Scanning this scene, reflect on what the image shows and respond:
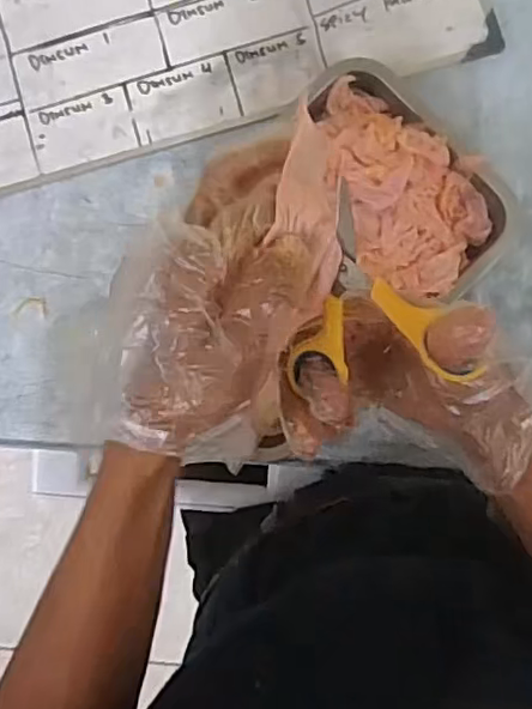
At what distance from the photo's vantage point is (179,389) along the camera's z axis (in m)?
0.306

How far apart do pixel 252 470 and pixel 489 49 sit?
0.444 m

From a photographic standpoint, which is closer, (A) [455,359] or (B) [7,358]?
(A) [455,359]

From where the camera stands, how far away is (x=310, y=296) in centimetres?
31.8

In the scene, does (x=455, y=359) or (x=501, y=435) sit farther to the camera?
(x=501, y=435)

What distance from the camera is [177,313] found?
0.295 meters

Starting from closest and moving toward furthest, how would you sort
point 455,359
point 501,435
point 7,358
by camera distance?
point 455,359 → point 501,435 → point 7,358

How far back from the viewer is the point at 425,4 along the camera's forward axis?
0.566m

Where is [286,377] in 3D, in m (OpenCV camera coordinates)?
(0.011, 0.010, 0.353)

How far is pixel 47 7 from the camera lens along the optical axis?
604mm

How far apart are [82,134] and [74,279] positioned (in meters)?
0.134

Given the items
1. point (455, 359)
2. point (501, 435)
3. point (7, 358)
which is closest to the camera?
point (455, 359)

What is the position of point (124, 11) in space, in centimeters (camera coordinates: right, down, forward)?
(-13.3, -32.1, 59.5)

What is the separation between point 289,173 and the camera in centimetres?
31.3

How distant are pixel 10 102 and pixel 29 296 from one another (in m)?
0.183

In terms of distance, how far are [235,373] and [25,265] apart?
1.319 feet

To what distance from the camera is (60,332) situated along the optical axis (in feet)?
2.081

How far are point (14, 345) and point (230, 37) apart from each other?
1.136 feet

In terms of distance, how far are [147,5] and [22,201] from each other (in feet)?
0.712

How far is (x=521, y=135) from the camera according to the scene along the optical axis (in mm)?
574

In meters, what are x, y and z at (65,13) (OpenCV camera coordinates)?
(-0.189, -0.321, 0.601)

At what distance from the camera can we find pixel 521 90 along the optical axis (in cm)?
57.2
